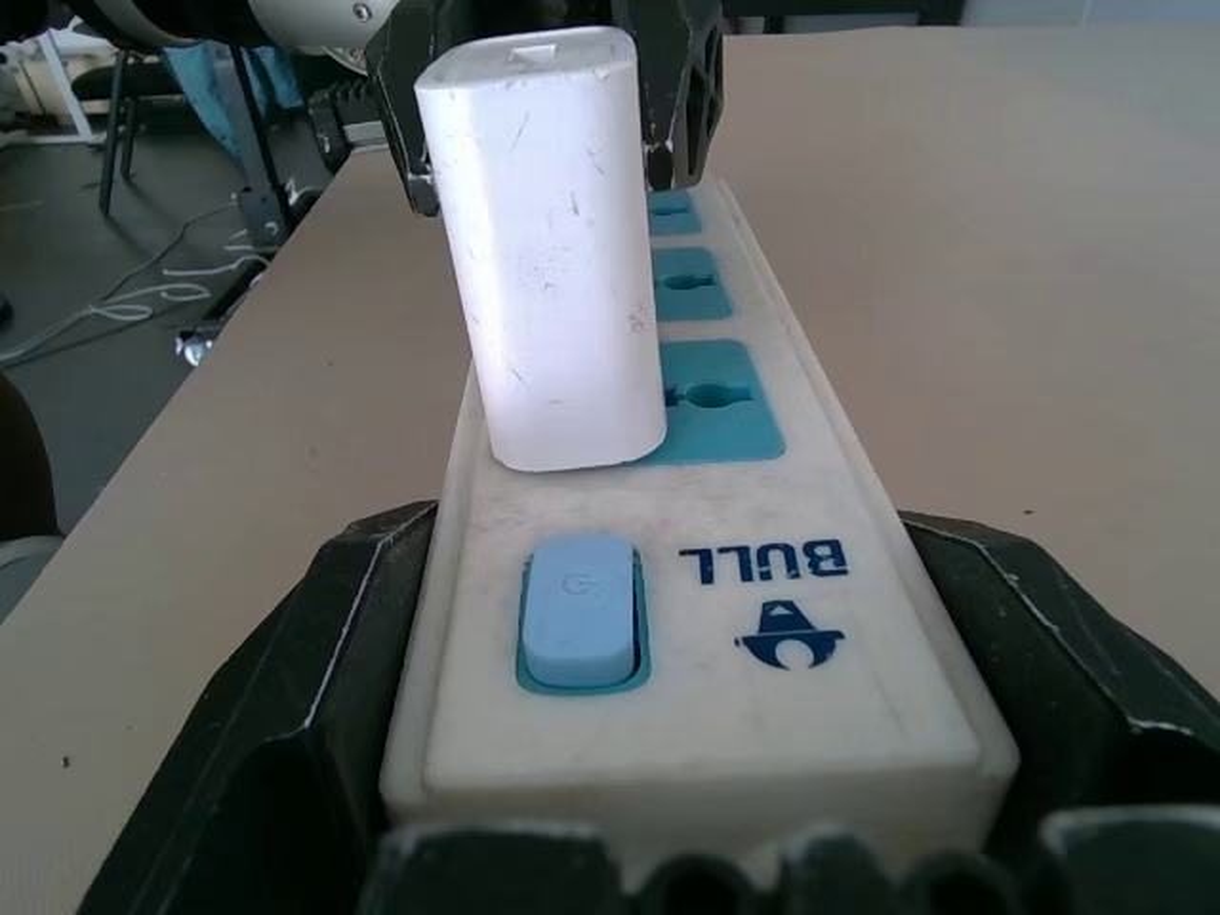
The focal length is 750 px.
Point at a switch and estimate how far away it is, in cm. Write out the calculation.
Position in the image: (578, 628)
Edges: (523, 610), (633, 610)
Size in the image = 633 - 523 = 110 px
Actual size ~ 1.0 cm
Distance = focal length * actual size / size in the image = 750 * 1.0 / 110 = 6.8 cm
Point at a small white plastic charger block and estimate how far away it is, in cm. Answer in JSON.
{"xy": [530, 115], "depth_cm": 7.3}
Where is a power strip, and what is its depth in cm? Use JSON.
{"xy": [811, 694], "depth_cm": 6.7}
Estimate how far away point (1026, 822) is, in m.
0.062
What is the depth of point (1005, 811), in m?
0.064
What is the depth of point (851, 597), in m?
0.074
